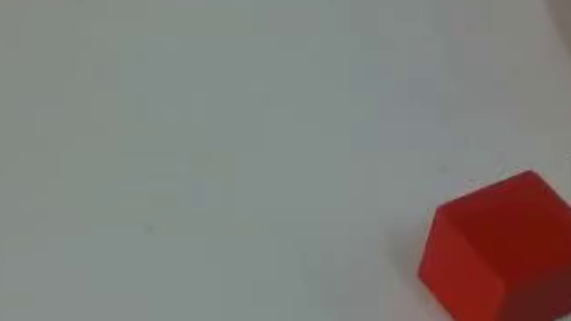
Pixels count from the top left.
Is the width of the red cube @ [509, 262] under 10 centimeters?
Yes.
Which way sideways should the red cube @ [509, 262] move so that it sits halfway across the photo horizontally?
Left.
